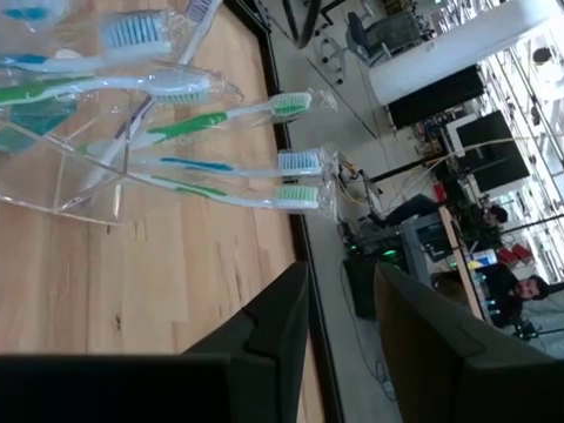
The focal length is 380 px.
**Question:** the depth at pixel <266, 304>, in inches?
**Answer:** 3.0

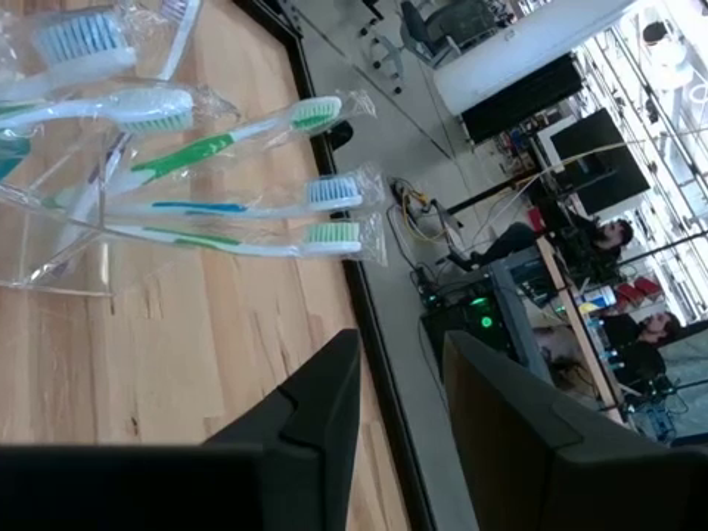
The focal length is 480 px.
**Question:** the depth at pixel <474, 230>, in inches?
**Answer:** 140.7

